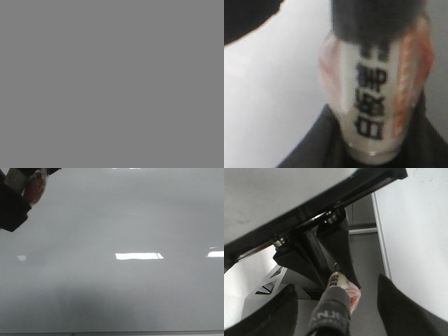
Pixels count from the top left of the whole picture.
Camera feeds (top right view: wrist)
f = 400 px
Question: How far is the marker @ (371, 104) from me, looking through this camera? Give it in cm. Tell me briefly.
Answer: The z-distance from the camera to the marker @ (371, 104) is 9.0cm.

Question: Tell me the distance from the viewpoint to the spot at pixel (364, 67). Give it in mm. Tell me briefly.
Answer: From where the picture was taken, the spot at pixel (364, 67) is about 84mm away.

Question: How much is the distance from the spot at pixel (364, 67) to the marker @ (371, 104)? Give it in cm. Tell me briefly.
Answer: The distance separating the spot at pixel (364, 67) and the marker @ (371, 104) is roughly 1.0cm.

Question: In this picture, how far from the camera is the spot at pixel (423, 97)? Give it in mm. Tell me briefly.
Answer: The estimated depth of the spot at pixel (423, 97) from the camera is 104mm.

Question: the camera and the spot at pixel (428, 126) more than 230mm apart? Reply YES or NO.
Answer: NO

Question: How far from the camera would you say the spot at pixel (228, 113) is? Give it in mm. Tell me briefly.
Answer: The spot at pixel (228, 113) appears at a camera distance of 343mm.

